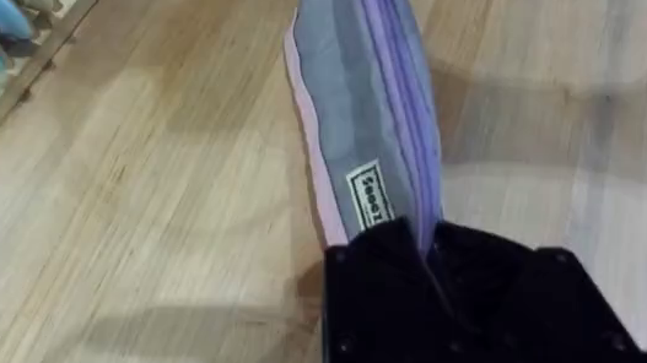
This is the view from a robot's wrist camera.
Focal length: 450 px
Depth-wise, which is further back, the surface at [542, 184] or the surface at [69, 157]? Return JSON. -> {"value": "surface at [542, 184]"}
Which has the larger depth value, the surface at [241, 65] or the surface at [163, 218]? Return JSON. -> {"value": "surface at [241, 65]"}
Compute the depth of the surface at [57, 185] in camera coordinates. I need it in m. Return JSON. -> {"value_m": 0.27}
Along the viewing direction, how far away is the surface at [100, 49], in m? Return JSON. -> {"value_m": 0.31}
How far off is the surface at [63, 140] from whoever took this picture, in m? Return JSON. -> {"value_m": 0.28}
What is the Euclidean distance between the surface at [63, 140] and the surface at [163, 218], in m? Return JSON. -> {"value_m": 0.08}
